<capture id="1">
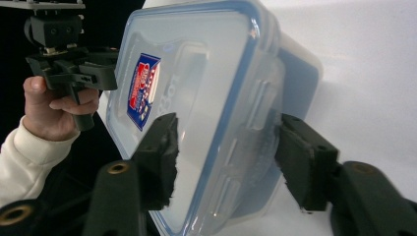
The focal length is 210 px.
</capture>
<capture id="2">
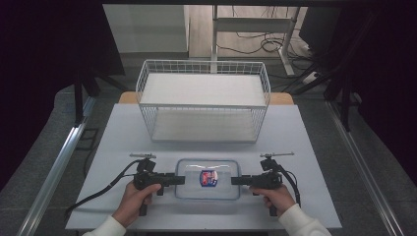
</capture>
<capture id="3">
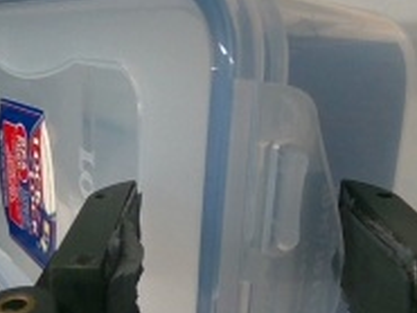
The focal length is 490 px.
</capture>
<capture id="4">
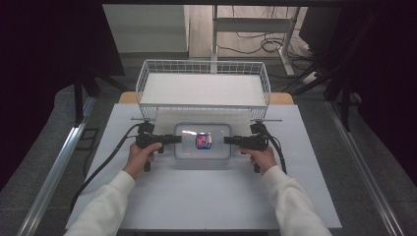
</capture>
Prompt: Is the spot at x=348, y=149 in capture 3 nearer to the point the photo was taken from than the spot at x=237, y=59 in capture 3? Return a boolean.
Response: false

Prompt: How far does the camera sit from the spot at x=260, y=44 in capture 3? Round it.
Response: 0.08 metres

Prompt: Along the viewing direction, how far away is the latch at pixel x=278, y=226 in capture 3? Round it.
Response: 0.08 metres

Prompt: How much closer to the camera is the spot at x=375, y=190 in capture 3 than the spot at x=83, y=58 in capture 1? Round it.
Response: 0.17 metres

